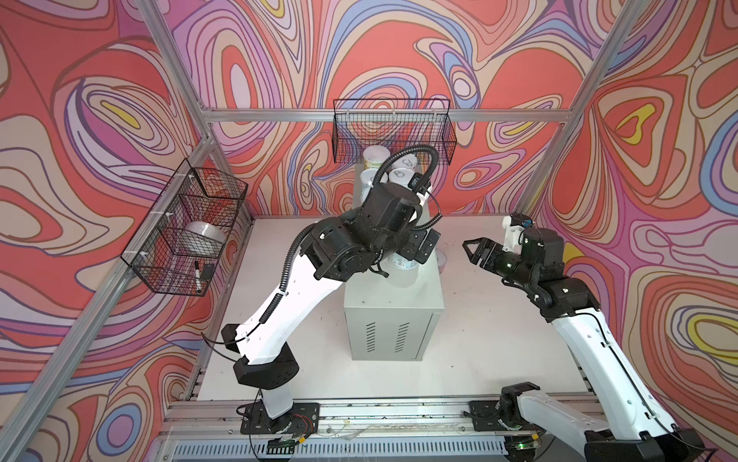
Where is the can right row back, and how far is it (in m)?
(441, 257), 1.025 m
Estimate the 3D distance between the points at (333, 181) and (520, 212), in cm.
82.3
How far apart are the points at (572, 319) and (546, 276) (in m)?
0.092
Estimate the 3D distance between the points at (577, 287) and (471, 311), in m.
0.486
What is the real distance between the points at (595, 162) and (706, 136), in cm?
28.4
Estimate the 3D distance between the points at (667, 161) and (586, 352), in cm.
52.4
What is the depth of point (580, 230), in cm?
90.4
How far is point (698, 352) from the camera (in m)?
0.577
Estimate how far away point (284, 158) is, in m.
1.062
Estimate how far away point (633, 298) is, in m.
0.720
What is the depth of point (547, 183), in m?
1.089
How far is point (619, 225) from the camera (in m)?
0.765
